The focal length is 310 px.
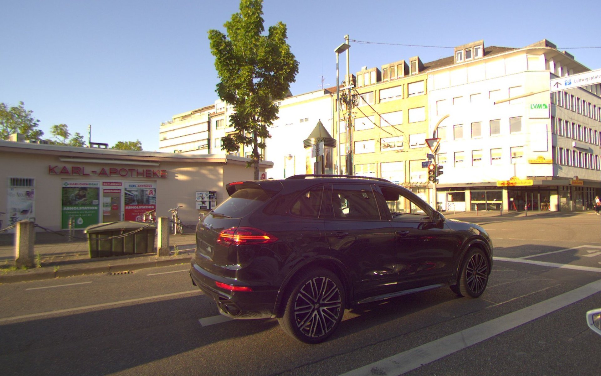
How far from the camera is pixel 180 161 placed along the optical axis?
704 inches

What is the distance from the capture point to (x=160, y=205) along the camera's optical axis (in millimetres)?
17452

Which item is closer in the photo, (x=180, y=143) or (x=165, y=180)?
(x=165, y=180)

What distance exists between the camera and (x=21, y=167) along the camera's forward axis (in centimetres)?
1424

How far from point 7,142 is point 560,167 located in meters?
46.1

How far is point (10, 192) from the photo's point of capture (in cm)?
1393

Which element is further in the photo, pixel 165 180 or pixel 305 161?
pixel 165 180

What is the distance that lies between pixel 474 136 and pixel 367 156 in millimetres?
12800

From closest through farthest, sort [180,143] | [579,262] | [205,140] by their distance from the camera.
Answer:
[579,262] → [205,140] → [180,143]

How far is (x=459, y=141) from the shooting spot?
35492 mm

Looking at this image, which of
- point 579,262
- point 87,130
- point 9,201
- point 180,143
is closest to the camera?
point 579,262

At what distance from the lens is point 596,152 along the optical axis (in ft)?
131

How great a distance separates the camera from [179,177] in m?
17.8

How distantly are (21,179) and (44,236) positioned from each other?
4.46 meters

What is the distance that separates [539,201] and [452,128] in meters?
12.5

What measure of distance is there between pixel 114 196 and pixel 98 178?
3.81ft

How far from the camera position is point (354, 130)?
1689 inches

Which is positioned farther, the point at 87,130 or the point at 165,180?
the point at 87,130

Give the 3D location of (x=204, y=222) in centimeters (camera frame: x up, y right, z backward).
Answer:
(-34, -107, -337)

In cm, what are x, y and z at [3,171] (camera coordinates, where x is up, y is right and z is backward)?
(80, -1341, -1381)

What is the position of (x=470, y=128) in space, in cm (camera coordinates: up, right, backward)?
(671, 1907, -3515)

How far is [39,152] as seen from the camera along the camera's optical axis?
14.7 meters

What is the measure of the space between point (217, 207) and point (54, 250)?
27.1 feet
